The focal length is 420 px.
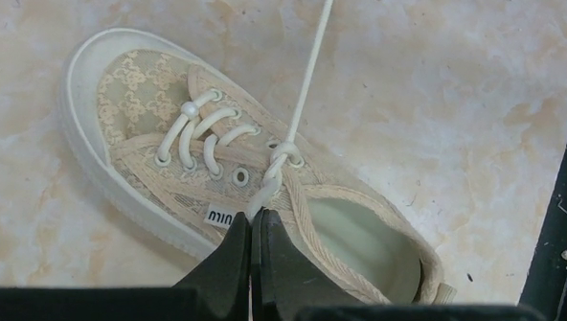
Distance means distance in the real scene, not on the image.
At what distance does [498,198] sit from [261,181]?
7.78 inches

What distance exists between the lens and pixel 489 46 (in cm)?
34.1

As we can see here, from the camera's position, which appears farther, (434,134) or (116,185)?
(434,134)

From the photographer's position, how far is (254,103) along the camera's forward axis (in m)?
0.232

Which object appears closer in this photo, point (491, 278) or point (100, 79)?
point (100, 79)

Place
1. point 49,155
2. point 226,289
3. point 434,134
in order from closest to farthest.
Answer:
1. point 226,289
2. point 49,155
3. point 434,134

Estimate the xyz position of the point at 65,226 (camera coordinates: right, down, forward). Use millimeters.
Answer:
(-132, 40, 241)

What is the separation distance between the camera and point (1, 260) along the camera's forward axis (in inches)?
9.01

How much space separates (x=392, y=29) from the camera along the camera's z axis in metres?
0.328

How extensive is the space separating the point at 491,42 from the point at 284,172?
0.246 m

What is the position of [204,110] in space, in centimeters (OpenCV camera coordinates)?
(-4.3, -2.7, 22.0)

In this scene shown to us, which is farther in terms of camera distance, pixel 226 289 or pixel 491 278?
pixel 491 278

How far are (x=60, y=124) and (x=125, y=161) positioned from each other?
80mm

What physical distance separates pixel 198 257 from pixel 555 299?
0.251m

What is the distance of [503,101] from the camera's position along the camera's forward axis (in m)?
0.328

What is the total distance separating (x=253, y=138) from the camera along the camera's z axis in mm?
214

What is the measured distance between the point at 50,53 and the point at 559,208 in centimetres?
38.2

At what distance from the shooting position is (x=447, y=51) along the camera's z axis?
0.332 m

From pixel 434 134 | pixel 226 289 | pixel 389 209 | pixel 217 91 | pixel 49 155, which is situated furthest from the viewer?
pixel 434 134

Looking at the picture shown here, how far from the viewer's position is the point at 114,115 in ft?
0.716

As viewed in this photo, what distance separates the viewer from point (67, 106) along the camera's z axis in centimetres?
21.7

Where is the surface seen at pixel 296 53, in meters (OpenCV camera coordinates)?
(0.009, -0.079, 0.306)
